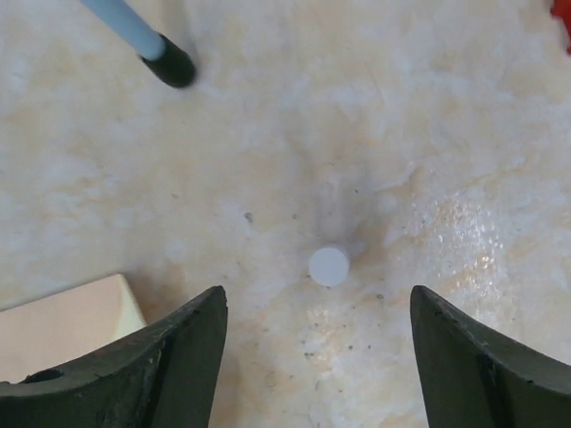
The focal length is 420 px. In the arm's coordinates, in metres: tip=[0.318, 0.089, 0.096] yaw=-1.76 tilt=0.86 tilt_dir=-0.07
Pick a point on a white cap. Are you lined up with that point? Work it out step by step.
White cap: at (327, 261)
Going straight down, the gripper lands at: (337, 274)
Error right in the picture ~ -0.004 m
Error up in the picture ~ 0.006 m
Picture right, in the arm's axes = (cos(yaw), sin(yaw)) = (cos(-1.76), sin(-1.76)) = (-0.188, -0.982)
Picture up, in the arm's axes = (-sin(yaw), cos(yaw)) = (0.982, -0.188)
Move = error right * picture right + error up * picture up = -0.004 * (-0.188, -0.982) + 0.006 * (0.982, -0.188) = (0.007, 0.003) m
New position = tip + move = (0.318, 0.089) + (0.007, 0.003) = (0.325, 0.092) m
Distance to move = sqrt(0.007**2 + 0.003**2) = 0.008 m
Lined up (within 0.02 m)? 0.008 < 0.02, so yes
